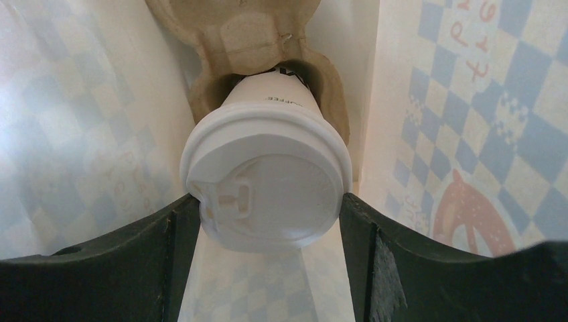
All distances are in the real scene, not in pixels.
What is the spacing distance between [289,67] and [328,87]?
0.031 m

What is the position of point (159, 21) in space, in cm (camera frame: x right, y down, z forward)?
(-7.8, -8.8, 17.8)

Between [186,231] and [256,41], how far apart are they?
120 mm

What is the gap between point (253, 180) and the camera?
138 mm

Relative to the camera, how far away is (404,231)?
0.092m

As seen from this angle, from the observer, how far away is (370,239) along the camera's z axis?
95mm

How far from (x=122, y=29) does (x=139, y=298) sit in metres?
0.139

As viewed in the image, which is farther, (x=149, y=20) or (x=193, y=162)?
(x=149, y=20)

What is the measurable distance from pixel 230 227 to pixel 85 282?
0.090m

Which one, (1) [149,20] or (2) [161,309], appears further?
(1) [149,20]

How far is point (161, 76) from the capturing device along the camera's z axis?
179mm

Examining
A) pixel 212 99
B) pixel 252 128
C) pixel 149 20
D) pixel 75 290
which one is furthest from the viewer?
pixel 212 99

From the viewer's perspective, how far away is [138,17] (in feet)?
0.543

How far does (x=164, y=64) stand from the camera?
18.4cm

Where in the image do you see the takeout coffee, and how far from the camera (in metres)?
(264,168), 0.136 metres

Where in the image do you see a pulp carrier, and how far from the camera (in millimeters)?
[241,33], 176 millimeters

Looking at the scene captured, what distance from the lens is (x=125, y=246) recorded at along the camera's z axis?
7.9cm

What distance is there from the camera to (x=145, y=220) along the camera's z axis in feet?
0.338

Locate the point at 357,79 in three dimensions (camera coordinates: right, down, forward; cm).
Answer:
(5.9, -6.8, 23.4)
